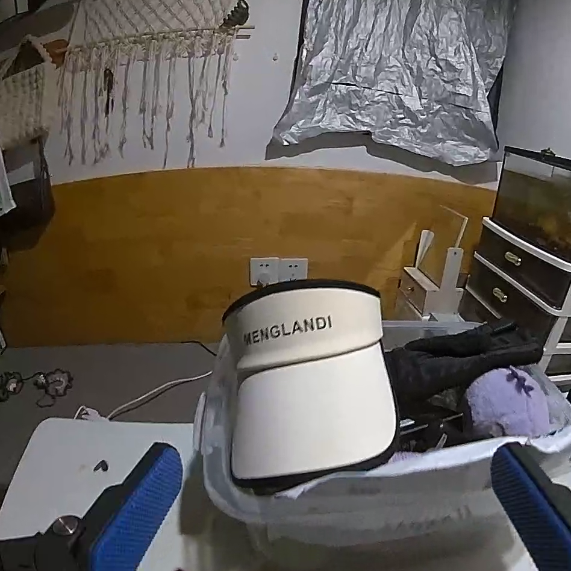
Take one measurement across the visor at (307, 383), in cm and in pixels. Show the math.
True span ~ 12.8 cm
Edges: (237, 394), (386, 371)
Span in pixels = sqrt((386 - 237)**2 + (394 - 371)**2) = 151 px
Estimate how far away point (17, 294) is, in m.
0.907
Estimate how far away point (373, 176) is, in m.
0.985
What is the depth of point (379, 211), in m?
1.040
